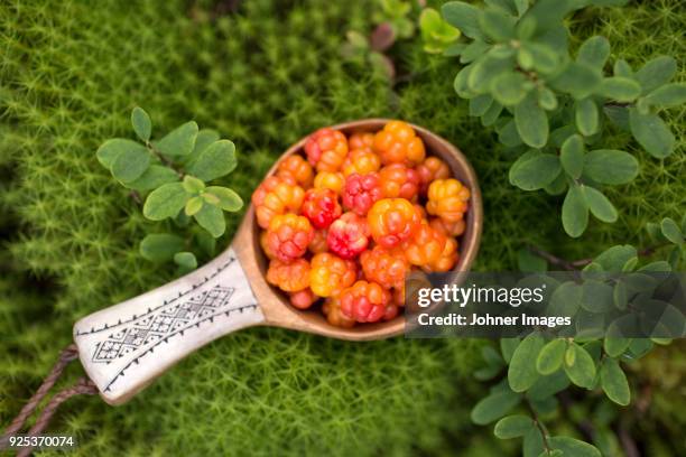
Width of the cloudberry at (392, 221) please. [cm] Roughly 2.1 centimeters.
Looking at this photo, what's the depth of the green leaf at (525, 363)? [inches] Its depth is about 14.6 inches.
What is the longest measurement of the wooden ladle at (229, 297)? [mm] Around 189 millimeters long.
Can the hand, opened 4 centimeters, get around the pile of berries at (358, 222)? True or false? False
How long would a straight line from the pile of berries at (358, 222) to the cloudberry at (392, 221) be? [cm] Around 2.1 centimeters.
